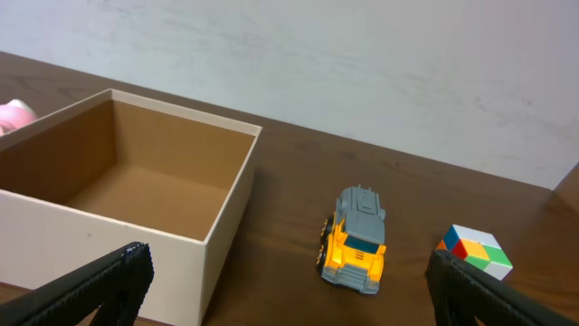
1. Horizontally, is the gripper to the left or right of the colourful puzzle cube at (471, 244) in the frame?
left
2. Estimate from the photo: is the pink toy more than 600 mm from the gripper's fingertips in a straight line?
no
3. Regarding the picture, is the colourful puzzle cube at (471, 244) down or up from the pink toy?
down
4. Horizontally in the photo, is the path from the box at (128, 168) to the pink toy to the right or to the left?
left
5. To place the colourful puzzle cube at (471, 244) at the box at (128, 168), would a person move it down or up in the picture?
up
